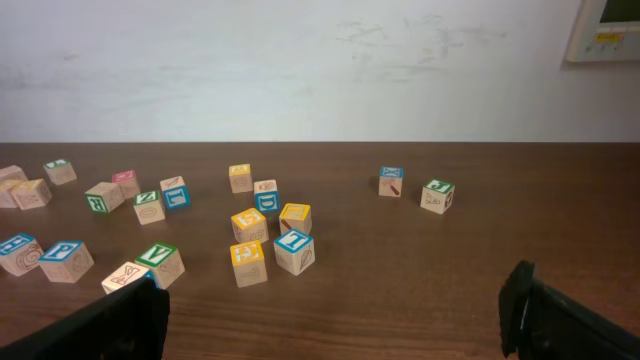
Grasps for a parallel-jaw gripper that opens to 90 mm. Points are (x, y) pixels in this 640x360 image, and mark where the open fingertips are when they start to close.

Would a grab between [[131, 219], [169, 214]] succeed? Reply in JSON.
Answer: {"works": true}

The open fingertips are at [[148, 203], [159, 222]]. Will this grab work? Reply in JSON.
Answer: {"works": true}

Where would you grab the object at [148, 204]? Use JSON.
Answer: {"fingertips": [[131, 209], [173, 217]]}

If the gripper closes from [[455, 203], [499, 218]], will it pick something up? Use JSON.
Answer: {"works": false, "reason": "misses"}

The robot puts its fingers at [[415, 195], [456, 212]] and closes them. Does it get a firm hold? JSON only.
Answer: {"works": true}

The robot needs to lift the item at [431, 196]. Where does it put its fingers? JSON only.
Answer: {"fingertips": [[417, 194], [456, 208]]}

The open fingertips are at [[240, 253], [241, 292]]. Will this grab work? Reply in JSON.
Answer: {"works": true}

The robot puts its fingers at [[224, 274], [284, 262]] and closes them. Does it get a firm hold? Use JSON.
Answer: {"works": false, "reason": "blocked"}

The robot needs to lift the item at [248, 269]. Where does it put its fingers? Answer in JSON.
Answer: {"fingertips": [[228, 261], [275, 277]]}

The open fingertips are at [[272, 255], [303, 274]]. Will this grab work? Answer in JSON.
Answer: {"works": true}

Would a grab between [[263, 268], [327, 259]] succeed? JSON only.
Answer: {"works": false, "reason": "blocked"}

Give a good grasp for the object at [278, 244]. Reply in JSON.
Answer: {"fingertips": [[275, 274], [318, 248]]}

